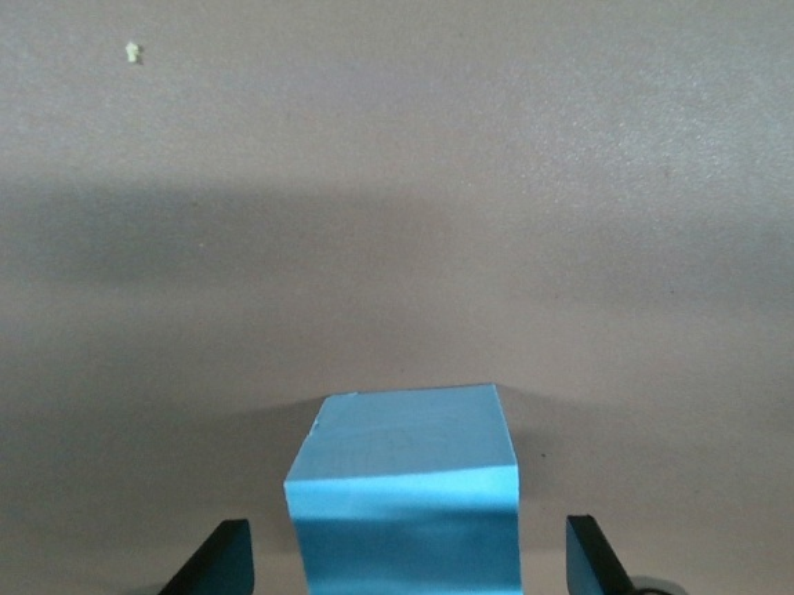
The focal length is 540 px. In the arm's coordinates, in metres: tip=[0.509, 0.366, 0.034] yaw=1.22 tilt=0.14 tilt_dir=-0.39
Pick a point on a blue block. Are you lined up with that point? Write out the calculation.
Blue block: at (409, 532)
Where the gripper would land: (410, 527)
Offset right in the image ≈ 0.002 m
Offset up in the image ≈ 0.017 m
Image right, in the arm's axes = (cos(yaw), sin(yaw)) = (cos(1.22), sin(1.22)) = (0.344, 0.939)
Image up, in the arm's axes = (-sin(yaw), cos(yaw)) = (-0.939, 0.344)
Move = offset right · image right + offset up · image up = 0.002 · (0.344, 0.939) + 0.017 · (-0.939, 0.344) = (-0.015, 0.008) m
New position = tip + move = (0.509, 0.366) + (-0.015, 0.008) = (0.494, 0.374) m
Length of the move = √((-0.015)² + 0.008²) = 0.017 m
Lined up (within 0.02 m)? 0.017 < 0.02, so yes
